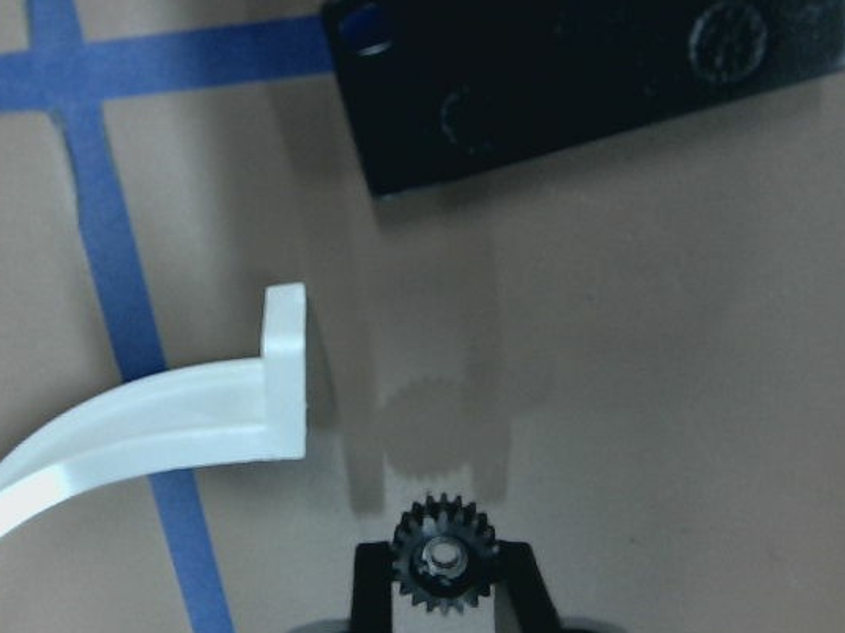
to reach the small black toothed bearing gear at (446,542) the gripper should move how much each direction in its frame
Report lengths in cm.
0.0 centimetres right / 1.4 centimetres up / 0.9 centimetres back
